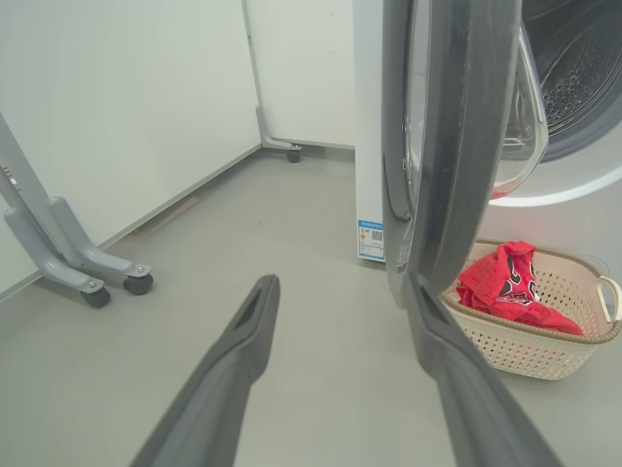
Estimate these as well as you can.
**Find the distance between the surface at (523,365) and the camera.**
about 47.2 cm

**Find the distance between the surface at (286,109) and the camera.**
about 123.7 cm

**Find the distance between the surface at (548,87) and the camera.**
about 47.5 cm

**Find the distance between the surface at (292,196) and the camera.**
about 106.3 cm

